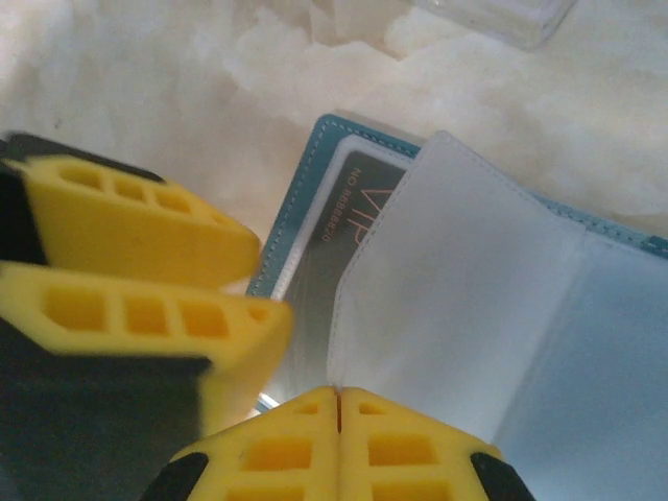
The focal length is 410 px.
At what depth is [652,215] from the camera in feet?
0.355

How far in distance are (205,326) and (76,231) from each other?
0.145ft

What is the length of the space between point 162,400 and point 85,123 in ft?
0.574

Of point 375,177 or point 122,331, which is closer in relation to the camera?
point 122,331

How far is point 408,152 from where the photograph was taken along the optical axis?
13.1 cm

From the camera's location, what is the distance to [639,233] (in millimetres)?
108

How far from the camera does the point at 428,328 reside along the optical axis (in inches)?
5.12

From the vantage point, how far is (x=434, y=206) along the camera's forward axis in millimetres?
129

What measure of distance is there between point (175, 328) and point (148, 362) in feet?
0.038

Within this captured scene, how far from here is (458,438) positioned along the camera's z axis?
0.068m

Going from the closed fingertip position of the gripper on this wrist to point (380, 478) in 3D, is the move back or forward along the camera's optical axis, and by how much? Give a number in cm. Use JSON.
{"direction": "back", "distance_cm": 3.5}

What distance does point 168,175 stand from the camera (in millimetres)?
171

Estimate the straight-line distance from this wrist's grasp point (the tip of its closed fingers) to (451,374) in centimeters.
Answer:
4.8

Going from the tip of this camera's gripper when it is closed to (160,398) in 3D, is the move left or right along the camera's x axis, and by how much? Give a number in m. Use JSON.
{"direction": "left", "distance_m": 0.029}

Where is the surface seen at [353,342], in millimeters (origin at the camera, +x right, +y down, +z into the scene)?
(7, 31, 143)

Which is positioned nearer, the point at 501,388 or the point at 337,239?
the point at 501,388

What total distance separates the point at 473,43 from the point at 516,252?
66 mm

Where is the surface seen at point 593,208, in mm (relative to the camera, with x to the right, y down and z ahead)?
(72, -13, 113)

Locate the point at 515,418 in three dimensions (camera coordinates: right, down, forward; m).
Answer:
(0.051, 0.046, 0.115)

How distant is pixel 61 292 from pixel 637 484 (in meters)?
0.137

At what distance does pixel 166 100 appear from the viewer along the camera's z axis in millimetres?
173

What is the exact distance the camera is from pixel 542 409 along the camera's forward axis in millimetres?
112

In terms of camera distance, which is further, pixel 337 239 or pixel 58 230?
pixel 337 239

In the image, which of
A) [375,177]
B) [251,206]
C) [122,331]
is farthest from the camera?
[251,206]

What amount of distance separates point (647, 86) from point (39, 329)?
15.0cm

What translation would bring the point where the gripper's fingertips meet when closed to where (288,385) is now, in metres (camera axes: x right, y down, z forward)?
(-0.016, 0.009, 0.046)

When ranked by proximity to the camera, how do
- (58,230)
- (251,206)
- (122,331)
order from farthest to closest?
(251,206) → (58,230) → (122,331)
